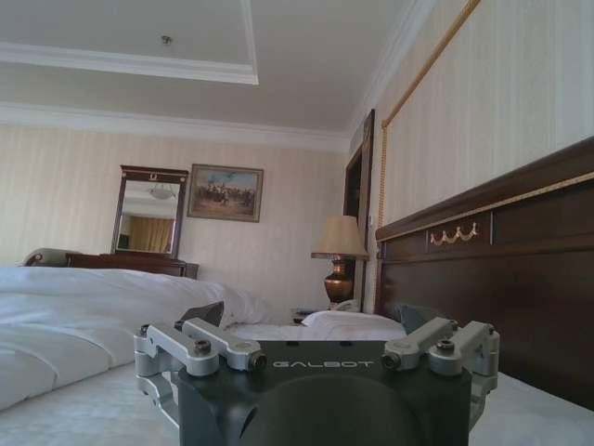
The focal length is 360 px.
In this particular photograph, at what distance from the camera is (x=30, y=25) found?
281.3cm

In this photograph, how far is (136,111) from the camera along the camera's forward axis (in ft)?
12.994

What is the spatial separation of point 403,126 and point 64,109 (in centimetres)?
377.9

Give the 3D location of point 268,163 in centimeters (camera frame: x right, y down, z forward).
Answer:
(-27.1, -68.9, 410.4)

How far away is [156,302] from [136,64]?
273.4cm

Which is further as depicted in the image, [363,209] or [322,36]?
[363,209]

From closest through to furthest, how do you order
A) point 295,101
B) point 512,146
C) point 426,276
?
point 512,146
point 426,276
point 295,101

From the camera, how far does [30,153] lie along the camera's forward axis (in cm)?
402.1

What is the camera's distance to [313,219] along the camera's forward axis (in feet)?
13.261

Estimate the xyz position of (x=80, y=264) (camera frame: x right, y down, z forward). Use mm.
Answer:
(-2015, 372, 3426)

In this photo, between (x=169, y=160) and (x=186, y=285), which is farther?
(x=169, y=160)

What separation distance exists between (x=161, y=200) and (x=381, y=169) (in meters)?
2.510

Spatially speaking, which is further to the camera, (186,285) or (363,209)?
(363,209)

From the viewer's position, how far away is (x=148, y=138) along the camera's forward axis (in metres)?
4.093

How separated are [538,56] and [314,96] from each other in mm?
2521

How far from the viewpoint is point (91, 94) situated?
3633mm

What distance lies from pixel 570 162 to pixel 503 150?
353 millimetres

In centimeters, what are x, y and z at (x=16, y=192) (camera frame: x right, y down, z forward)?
(-304.1, -35.6, 396.3)

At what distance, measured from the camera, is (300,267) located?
13.028 ft

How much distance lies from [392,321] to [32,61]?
3588 mm

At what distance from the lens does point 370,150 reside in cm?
296.1

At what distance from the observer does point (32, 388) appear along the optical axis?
2.335ft

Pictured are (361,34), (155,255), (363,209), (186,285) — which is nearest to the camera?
(186,285)
